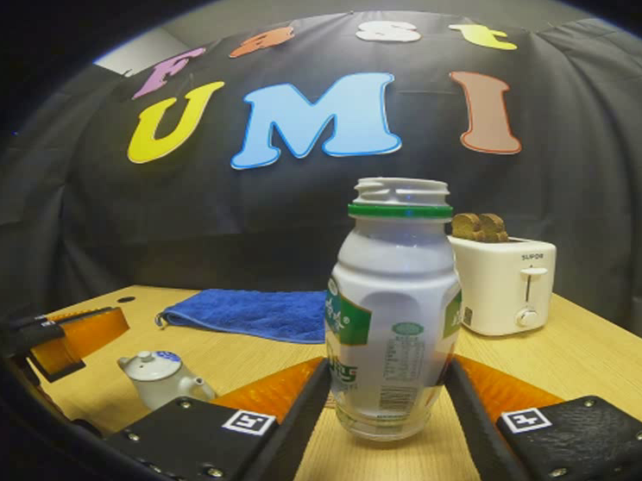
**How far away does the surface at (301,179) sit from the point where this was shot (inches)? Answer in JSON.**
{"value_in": 20.2}

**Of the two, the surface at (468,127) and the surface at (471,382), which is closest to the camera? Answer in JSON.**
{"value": "surface at (471,382)"}

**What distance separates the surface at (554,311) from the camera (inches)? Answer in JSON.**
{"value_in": 10.9}

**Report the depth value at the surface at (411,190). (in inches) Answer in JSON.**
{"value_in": 3.7}

